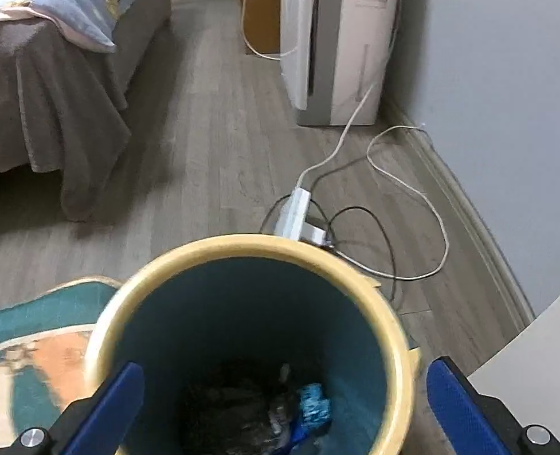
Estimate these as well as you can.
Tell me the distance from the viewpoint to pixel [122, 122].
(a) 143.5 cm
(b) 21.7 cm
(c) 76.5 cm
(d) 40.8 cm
c
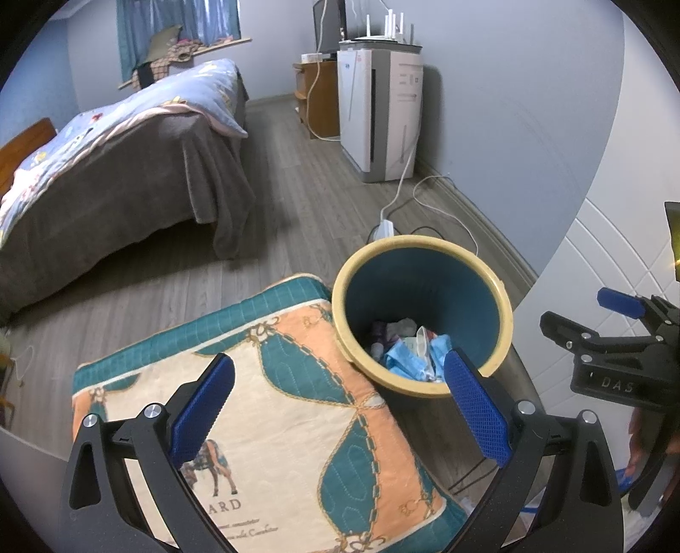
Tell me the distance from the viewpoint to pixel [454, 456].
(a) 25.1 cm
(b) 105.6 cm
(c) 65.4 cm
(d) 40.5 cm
d
